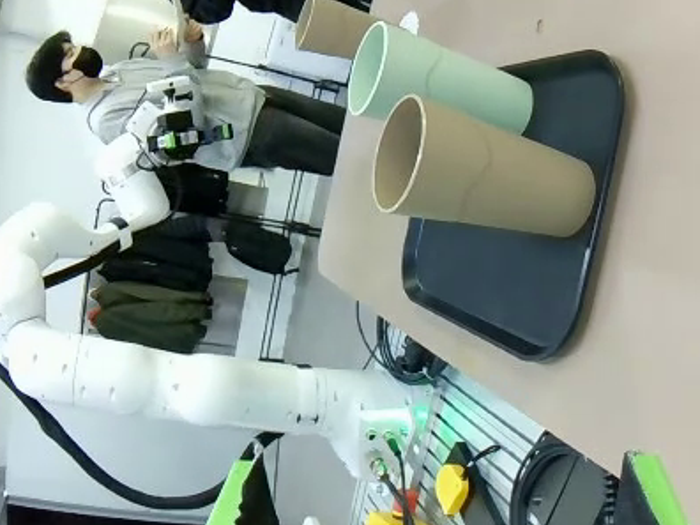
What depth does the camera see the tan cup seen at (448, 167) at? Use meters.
0.422
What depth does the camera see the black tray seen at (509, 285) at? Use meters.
0.585
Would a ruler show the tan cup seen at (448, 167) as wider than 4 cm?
Yes.
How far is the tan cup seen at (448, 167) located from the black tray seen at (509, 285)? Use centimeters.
19.0
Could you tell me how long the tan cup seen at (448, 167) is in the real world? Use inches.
6.7
